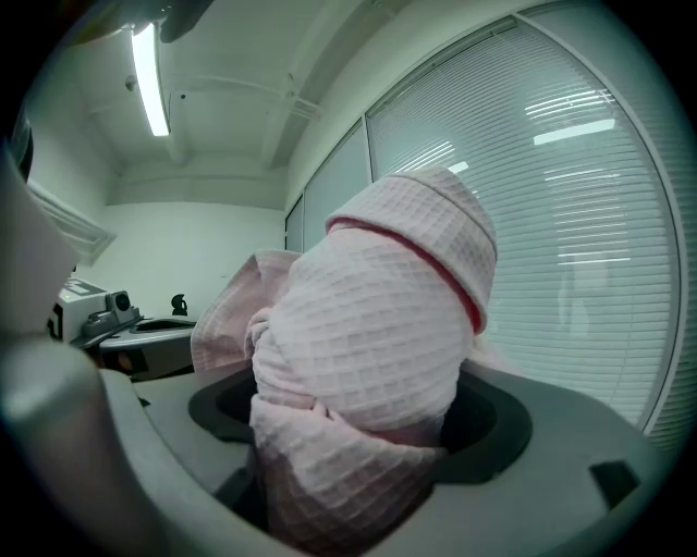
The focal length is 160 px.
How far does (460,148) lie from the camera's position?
0.437 metres

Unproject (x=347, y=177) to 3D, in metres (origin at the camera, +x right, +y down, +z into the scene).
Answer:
(-0.006, -0.692, 1.022)

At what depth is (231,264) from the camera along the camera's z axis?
7.089 ft

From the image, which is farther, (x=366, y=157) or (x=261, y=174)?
(x=261, y=174)

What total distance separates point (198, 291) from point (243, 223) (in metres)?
1.225

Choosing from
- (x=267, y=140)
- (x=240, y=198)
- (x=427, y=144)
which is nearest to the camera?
(x=427, y=144)

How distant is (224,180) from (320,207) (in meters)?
2.161

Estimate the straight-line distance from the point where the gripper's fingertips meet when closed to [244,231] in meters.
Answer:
2.817

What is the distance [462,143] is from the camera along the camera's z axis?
0.426m

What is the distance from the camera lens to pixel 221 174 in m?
2.045

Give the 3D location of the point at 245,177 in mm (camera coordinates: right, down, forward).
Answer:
(-1745, -1711, 2255)

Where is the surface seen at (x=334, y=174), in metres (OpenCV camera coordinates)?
(-0.111, -0.829, 1.176)

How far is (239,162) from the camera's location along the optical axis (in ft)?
7.148

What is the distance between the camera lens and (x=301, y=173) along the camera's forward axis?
1.860 metres

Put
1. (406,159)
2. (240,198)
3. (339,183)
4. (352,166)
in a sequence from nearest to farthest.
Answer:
(406,159), (352,166), (339,183), (240,198)

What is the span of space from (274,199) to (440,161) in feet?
8.927

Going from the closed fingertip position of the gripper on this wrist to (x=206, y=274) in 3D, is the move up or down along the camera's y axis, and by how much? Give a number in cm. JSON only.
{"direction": "up", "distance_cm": 11.4}

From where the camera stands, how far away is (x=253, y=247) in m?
2.327

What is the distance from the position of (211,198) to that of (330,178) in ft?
7.183

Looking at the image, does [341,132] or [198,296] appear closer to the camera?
[341,132]

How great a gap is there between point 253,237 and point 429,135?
101.55 inches

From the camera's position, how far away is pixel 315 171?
1468 mm

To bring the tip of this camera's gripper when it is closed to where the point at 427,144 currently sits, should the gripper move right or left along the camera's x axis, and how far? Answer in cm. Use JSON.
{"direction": "right", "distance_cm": 34.1}

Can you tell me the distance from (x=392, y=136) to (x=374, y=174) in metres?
0.232

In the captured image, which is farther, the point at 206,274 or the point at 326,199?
the point at 206,274

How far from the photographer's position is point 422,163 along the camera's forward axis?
580 millimetres

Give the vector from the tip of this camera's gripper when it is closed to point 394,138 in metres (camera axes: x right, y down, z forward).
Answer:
(0.245, -0.780, 0.576)
